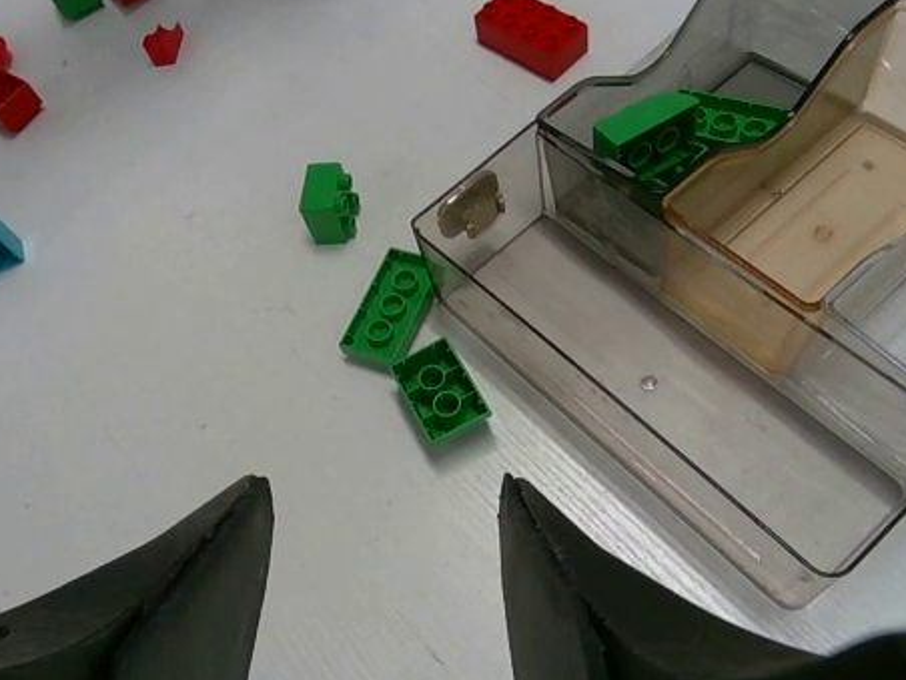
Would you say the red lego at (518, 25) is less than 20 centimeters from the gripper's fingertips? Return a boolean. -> False
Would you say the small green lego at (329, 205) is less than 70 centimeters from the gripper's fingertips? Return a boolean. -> True
